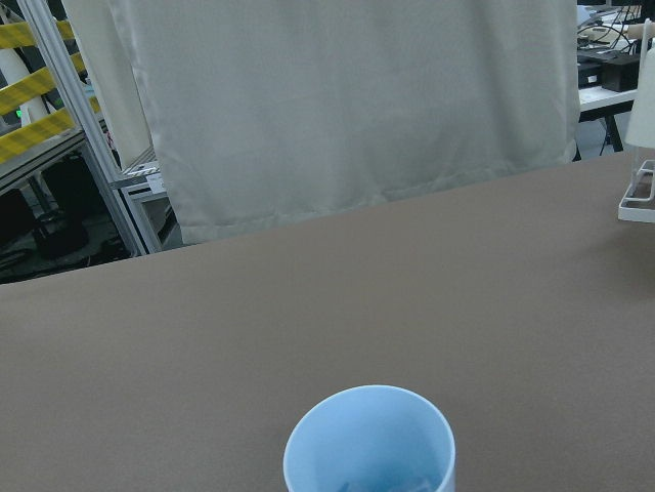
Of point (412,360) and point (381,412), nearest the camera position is point (381,412).
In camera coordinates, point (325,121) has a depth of 46.0 inches.
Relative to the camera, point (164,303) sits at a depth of 21.2 inches.
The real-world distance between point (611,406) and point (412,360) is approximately 5.3 inches.
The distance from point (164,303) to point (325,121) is 29.7 inches.
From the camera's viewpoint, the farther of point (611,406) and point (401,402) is point (611,406).
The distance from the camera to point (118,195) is 49.3 inches.
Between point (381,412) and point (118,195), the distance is 46.6 inches.
